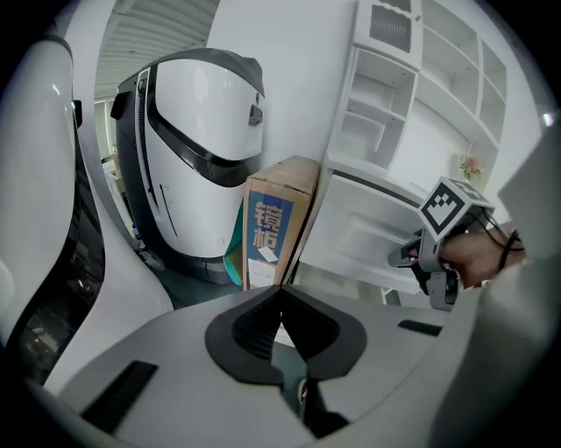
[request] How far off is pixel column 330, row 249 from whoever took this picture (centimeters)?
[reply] ~29.0 centimeters
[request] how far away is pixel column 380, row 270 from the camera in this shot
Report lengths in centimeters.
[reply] ~25.8 centimeters
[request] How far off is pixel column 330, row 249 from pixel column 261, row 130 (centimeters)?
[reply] ~65.3 centimeters
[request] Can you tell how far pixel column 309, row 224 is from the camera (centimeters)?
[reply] ~31.8 centimeters
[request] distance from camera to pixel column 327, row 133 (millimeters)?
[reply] ~658 millimeters
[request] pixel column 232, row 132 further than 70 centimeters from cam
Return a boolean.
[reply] false
